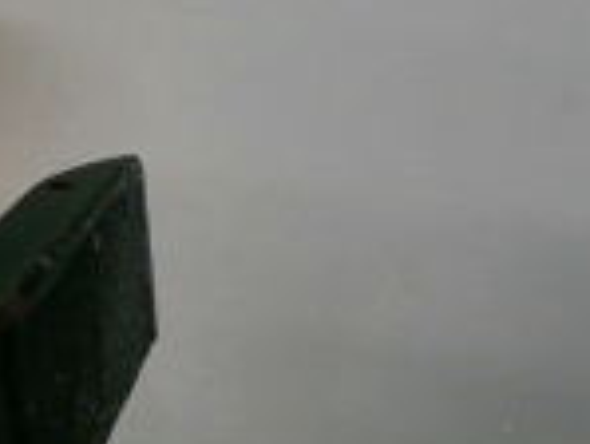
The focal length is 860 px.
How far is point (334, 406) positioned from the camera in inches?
6.21

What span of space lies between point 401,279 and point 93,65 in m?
0.100

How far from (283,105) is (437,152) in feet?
0.126

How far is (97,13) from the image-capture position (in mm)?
227

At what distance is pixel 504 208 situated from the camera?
0.170 metres

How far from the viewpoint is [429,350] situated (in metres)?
0.159

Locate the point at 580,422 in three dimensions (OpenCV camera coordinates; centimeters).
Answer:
(4.9, 3.4, 14.6)

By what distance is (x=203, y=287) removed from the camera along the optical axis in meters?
0.177

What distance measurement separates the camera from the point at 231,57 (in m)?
0.208

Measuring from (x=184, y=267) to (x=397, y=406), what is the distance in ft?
0.176

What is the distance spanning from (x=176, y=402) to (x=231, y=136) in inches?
2.41

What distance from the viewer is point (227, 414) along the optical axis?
0.162m

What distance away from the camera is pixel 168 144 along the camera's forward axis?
198 mm

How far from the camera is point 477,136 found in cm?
18.1

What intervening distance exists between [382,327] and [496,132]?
50 millimetres

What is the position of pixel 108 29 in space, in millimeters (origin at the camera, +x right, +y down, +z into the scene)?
(-47, -49, 223)

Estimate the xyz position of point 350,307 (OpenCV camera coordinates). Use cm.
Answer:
(1.1, 1.6, 16.7)
